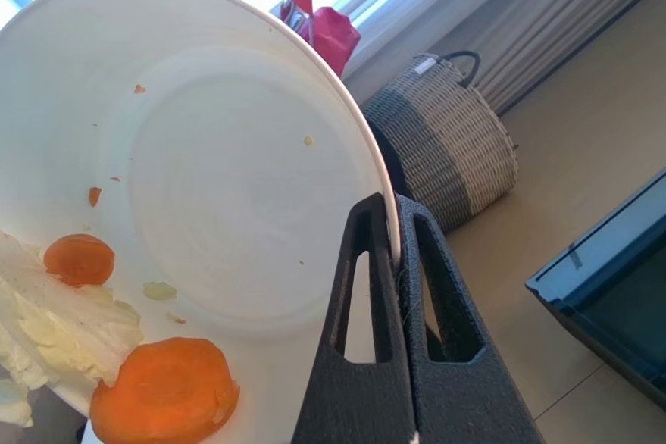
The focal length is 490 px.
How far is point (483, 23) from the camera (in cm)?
127.9
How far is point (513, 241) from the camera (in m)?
1.102
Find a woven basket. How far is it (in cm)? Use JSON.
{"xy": [438, 129], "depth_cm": 106.4}
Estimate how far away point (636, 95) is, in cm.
114.4
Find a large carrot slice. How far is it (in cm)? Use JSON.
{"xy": [169, 401], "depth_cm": 14.3}
